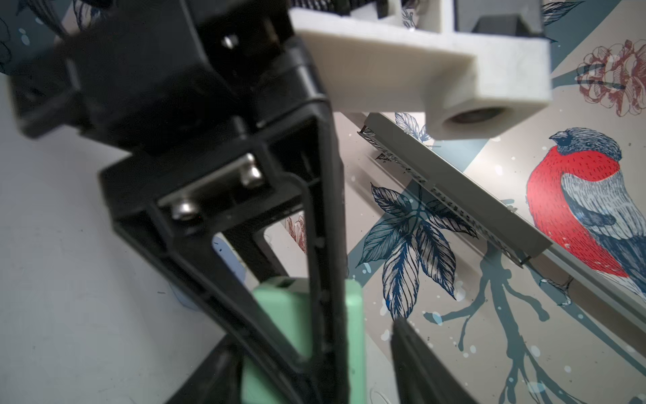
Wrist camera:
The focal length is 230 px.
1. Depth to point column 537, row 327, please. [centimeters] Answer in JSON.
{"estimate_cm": 48}
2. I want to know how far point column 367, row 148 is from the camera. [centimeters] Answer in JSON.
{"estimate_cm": 68}
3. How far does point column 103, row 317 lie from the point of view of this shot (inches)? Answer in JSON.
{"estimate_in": 9}
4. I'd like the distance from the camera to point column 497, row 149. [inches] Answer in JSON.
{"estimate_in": 22}
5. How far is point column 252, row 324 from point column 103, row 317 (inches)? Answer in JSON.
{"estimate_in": 10}
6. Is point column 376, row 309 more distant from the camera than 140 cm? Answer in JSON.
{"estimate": false}
